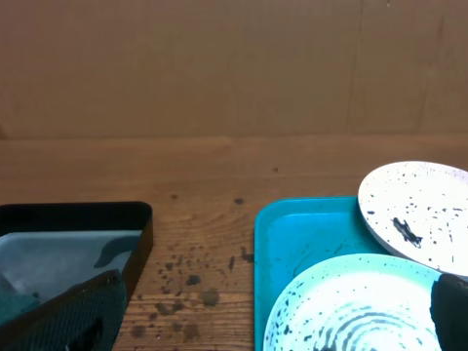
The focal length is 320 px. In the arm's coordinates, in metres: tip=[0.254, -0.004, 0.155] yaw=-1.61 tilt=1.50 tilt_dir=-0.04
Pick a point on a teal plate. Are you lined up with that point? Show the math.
Teal plate: pixel (356, 307)
Going straight down, the gripper lands: below the picture
Gap right in the picture ≈ 0.070 m
Gap up in the picture ≈ 0.115 m
Picture right, in the arm's axes = (cos(yaw), sin(yaw)) = (cos(-1.61), sin(-1.61)) = (-0.039, -0.999)
Picture up, in the arm's axes = (-sin(yaw), cos(yaw)) = (0.999, -0.039)
Move = gap right · picture right + gap up · picture up = 0.070 · (-0.039, -0.999) + 0.115 · (0.999, -0.039) = (0.112, -0.074) m
Goal = tip + move = (0.254, -0.004) + (0.112, -0.074) = (0.366, -0.078) m
Distance to move = √(0.112² + (-0.074)²) = 0.134 m
Lined up (within 0.02 m)? 0.134 ≥ 0.02, so no
